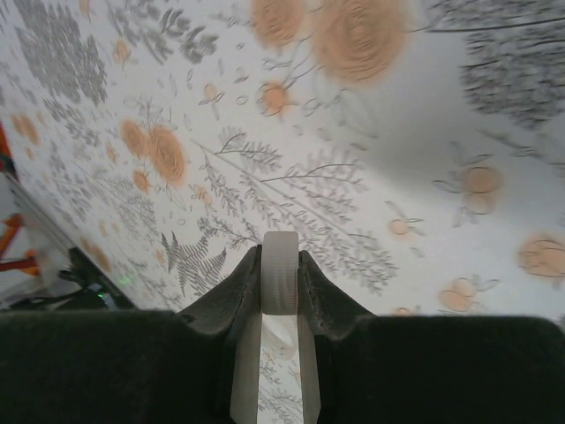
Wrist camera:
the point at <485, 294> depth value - 15 cm
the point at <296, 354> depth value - 26 cm
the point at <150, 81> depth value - 24 cm
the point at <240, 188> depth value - 23 cm
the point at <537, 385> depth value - 3 cm
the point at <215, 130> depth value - 22 cm
